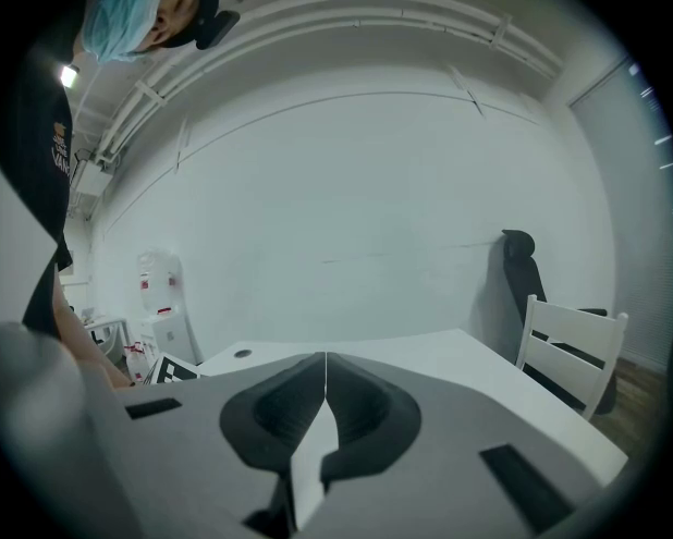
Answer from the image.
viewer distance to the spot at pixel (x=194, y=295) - 93.1 cm
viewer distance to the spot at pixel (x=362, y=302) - 80.5 cm
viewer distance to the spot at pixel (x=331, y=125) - 80.0 cm
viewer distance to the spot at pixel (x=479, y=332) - 73.4 cm
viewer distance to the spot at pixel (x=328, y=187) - 81.2 cm
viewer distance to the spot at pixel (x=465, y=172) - 72.5 cm
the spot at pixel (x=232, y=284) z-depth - 88.7 cm
